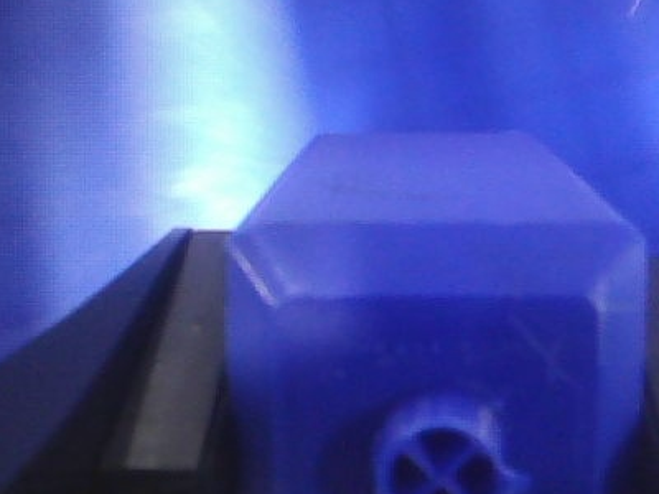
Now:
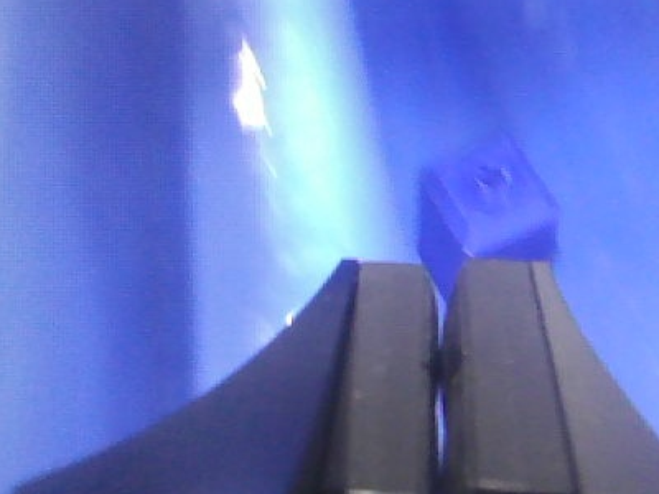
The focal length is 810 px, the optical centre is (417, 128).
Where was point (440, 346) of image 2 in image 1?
on the gripper
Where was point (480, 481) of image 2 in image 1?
moved
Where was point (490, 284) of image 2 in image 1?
moved
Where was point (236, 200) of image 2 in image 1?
[65, 243]
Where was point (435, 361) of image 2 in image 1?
on the gripper
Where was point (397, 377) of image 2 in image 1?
moved
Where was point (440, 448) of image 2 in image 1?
moved
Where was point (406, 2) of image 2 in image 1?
out of view
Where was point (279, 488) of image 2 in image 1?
on the gripper
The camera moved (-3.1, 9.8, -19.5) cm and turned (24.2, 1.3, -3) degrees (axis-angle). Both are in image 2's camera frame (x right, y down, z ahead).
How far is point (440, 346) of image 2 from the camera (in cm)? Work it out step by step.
Match in image 1: it moves with the camera, so can't triangulate
Depth by eye: about 9.9 cm
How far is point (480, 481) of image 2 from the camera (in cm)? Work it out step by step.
Match in image 1: it moved, so can't triangulate
Depth by eye: about 7.1 cm
